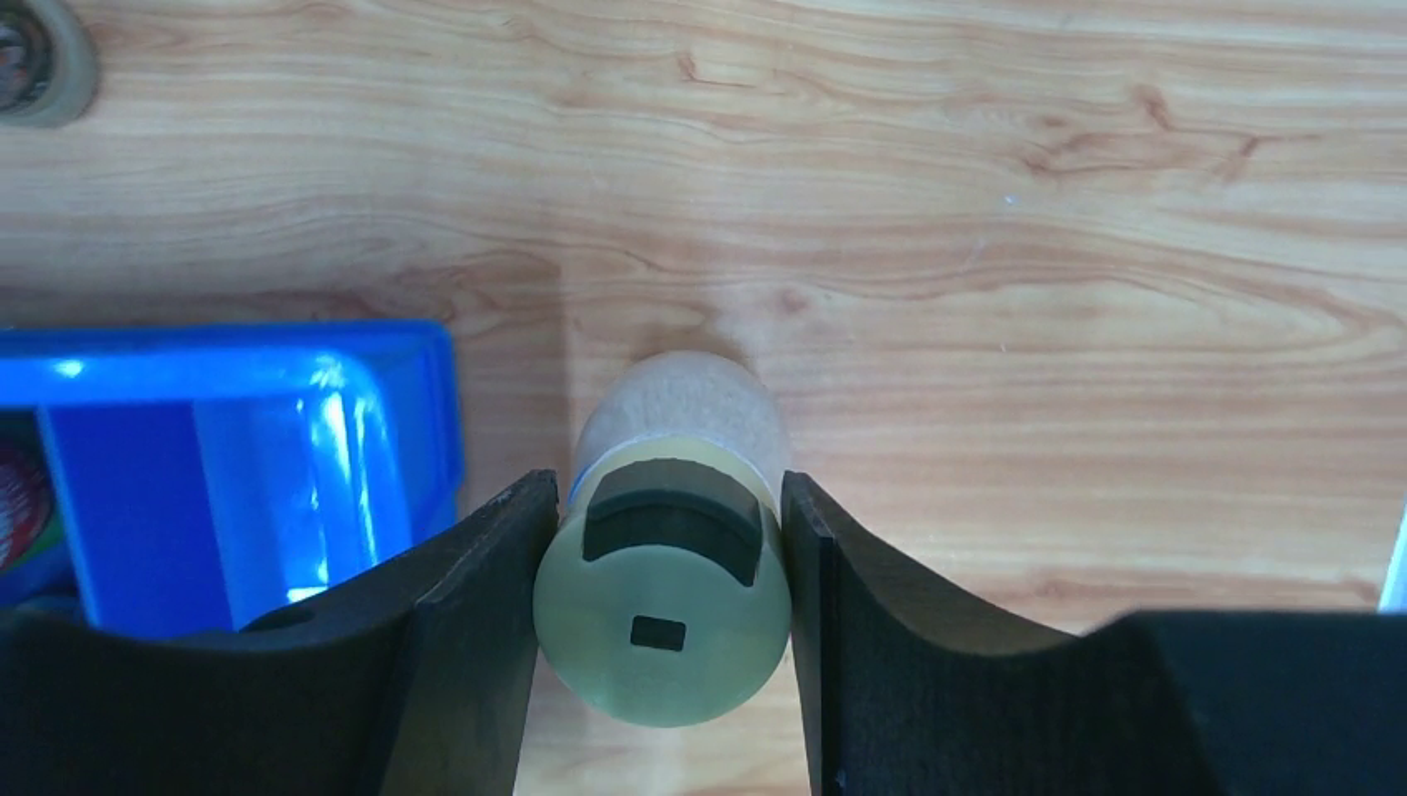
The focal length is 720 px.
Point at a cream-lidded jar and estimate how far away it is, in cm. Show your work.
Pixel: (661, 597)
Edges: (555, 538), (778, 538)
Size in pixels = 778 - 555 = 223 px
Actual size ~ 3.8 cm
Distance = focal length * actual size / size in pixels = 720 * 3.8 / 223 = 12.3 cm
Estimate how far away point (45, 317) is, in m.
0.23
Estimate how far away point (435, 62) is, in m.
0.22
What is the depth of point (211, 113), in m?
0.22
